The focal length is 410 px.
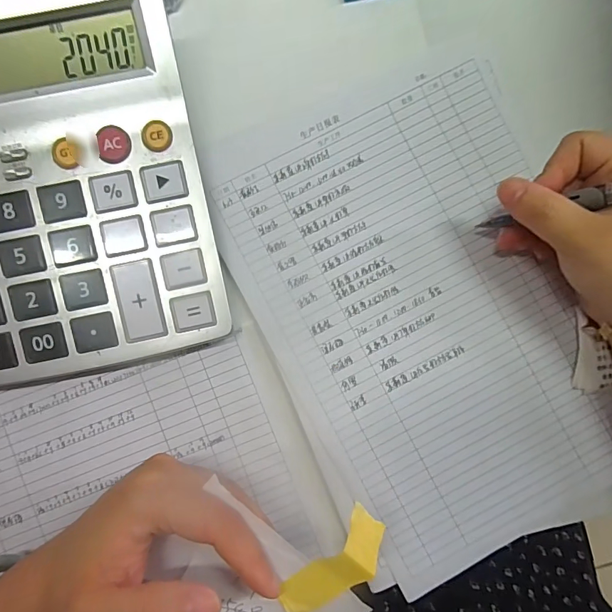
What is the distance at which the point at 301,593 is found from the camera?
0.574 feet

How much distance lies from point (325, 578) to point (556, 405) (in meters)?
0.19

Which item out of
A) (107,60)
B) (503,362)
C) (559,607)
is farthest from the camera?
(559,607)

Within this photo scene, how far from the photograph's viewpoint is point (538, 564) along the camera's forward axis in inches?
16.55

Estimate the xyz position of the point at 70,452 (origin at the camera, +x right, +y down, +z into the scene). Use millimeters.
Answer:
(-144, 89, 228)

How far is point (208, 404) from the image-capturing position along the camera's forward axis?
0.814 feet

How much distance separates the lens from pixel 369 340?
0.873 ft

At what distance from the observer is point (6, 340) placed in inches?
8.44

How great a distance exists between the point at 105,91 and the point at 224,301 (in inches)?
5.12

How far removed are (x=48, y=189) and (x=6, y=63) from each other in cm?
6.3

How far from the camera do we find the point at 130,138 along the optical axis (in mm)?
234

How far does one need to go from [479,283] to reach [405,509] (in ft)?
0.49

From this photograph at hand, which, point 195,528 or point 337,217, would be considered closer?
point 195,528

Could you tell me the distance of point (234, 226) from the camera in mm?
264

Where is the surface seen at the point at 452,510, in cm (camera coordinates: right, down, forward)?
(8.9, 12.7, 25.6)

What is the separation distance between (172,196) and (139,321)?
74mm

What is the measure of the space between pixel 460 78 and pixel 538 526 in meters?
0.29

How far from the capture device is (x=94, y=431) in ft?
0.76

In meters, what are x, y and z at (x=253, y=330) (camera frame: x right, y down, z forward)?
(-0.034, 0.016, 0.258)

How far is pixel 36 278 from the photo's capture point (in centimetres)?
22.0

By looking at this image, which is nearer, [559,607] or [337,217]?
[337,217]

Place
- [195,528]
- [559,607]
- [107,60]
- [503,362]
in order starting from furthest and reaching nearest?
[559,607], [503,362], [107,60], [195,528]

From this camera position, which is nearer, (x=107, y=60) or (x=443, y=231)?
(x=107, y=60)
